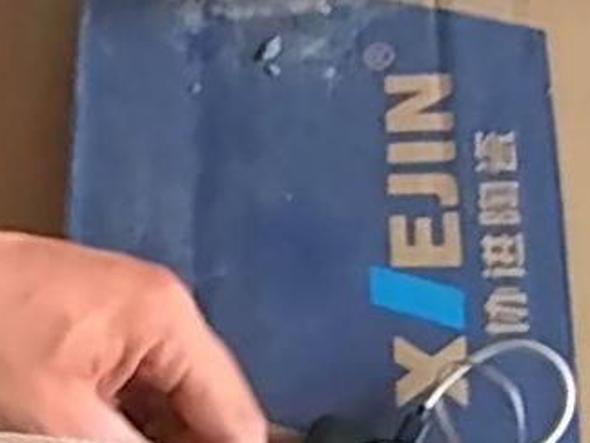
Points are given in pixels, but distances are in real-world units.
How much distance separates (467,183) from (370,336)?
89 millimetres

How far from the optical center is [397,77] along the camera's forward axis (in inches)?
21.56

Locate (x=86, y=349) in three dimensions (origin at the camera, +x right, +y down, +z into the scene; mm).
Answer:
(-67, 41, 348)

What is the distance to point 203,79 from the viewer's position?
0.550 m

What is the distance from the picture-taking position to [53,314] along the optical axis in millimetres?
344

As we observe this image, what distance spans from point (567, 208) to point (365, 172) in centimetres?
9.8

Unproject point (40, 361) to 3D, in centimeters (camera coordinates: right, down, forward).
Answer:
(-8.1, 4.5, 34.5)

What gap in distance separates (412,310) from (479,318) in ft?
0.102

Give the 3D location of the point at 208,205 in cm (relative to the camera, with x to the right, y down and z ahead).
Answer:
(-4.1, -0.7, 52.2)

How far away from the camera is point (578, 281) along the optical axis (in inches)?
19.85

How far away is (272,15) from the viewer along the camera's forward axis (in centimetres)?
56.7

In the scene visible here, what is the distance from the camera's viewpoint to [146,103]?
1.788 feet

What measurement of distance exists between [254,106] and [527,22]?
0.145 m

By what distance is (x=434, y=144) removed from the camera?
530mm

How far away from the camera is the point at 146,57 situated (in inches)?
21.87

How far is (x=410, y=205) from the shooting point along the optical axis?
0.516 m

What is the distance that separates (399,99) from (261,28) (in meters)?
0.081
